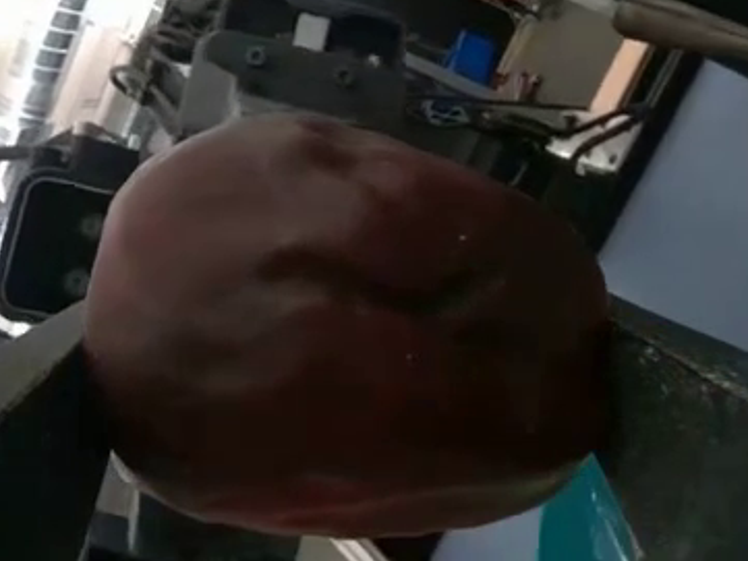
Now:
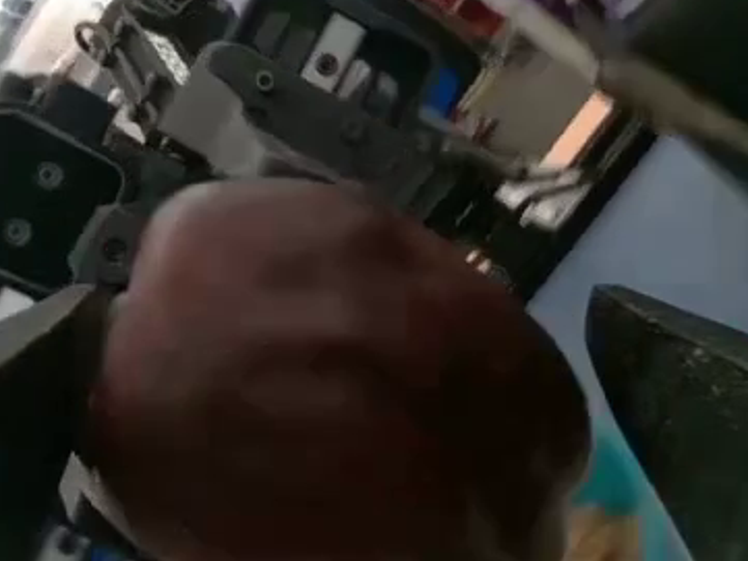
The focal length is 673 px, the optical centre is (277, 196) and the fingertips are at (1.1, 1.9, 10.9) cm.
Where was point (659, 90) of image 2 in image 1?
[676, 17]
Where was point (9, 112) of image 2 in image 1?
[43, 180]
